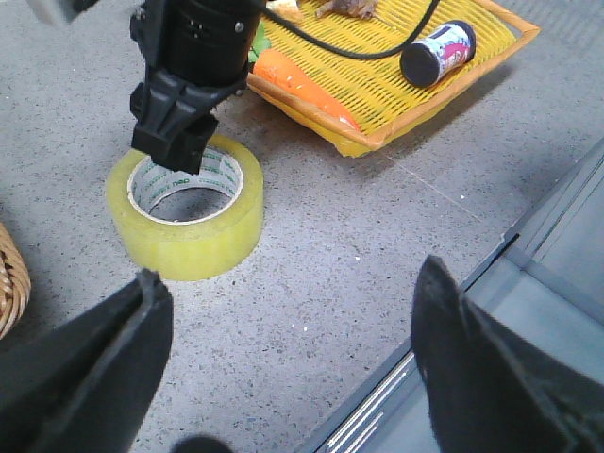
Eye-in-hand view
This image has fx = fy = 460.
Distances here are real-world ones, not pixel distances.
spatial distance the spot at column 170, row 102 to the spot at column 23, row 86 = 309 mm.
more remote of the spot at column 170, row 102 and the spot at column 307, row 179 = The spot at column 307, row 179.
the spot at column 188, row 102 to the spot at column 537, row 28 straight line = 395 mm.
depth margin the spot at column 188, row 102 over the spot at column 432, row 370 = 171 mm.
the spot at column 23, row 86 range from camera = 480 mm.
